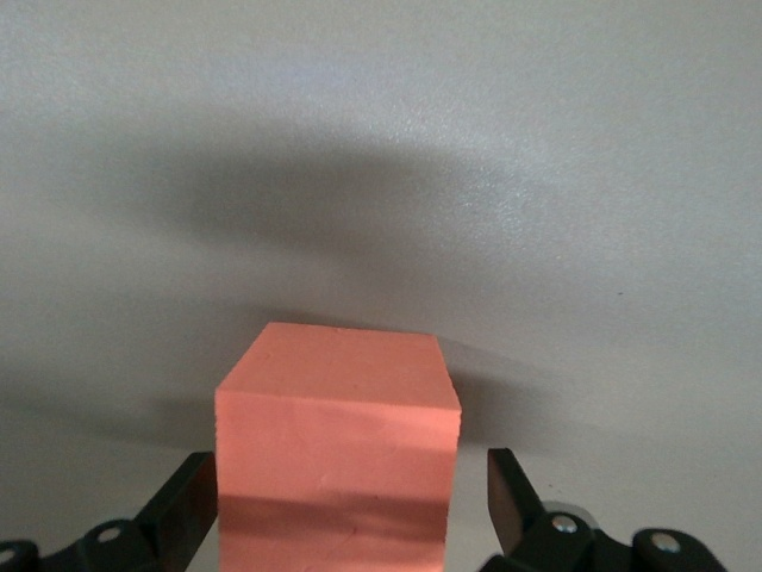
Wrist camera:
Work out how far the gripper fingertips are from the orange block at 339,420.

56 mm

